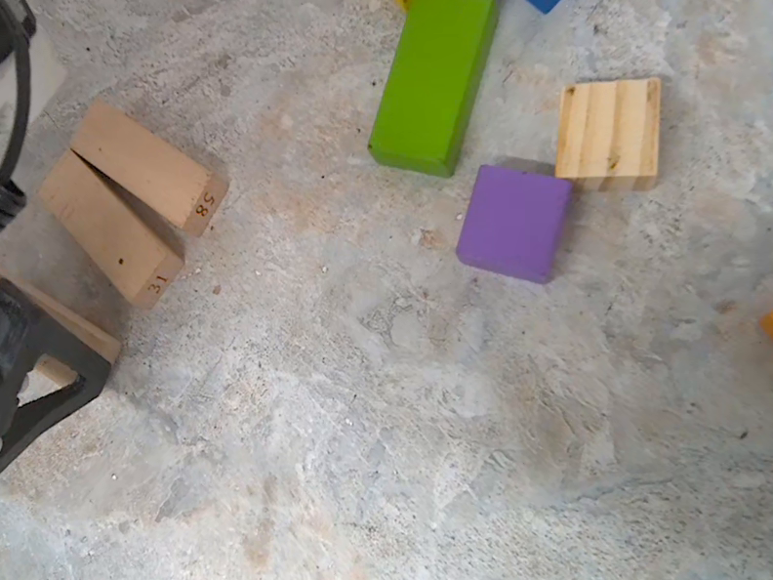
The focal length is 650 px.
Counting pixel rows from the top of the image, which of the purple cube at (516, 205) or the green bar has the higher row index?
the purple cube
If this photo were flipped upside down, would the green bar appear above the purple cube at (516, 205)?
no
